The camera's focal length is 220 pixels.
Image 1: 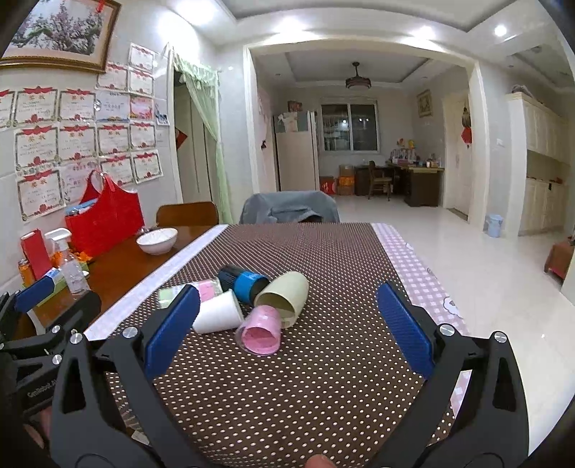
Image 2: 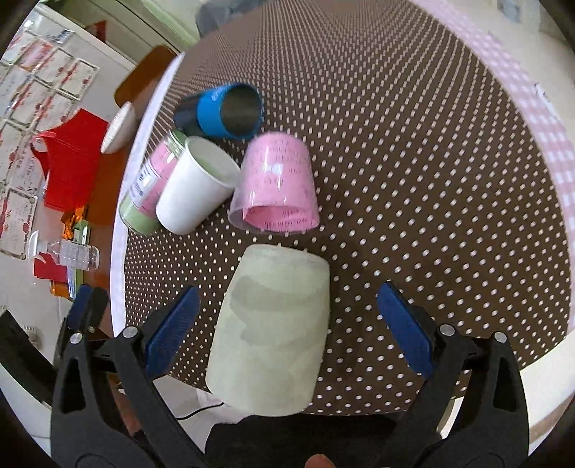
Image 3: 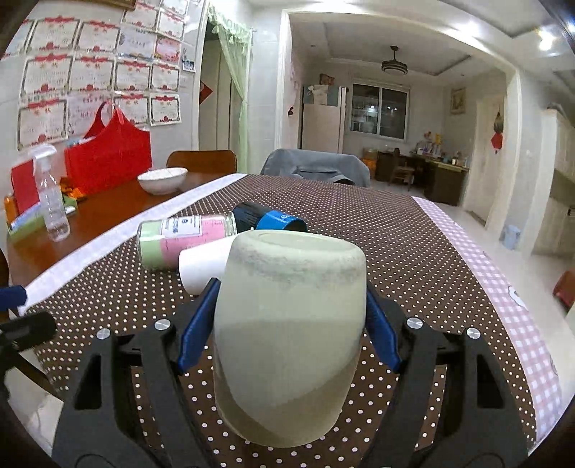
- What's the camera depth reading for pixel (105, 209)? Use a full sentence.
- The camera's distance to pixel (105, 209) comes out to 0.453 m.
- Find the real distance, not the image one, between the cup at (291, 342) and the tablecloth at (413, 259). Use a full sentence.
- The real-world distance between the cup at (291, 342) and the tablecloth at (413, 259) is approximately 0.326 m.
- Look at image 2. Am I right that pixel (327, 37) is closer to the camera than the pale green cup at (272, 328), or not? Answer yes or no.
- No.
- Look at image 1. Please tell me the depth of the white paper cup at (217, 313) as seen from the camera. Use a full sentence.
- The depth of the white paper cup at (217, 313) is 0.337 m.
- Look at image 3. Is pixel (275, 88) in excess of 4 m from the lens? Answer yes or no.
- No.
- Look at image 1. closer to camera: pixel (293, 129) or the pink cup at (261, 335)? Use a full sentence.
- Of the two, pixel (293, 129) and the pink cup at (261, 335), the one nearest the camera is the pink cup at (261, 335).
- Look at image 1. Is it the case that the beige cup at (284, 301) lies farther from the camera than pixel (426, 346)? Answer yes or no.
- Yes.
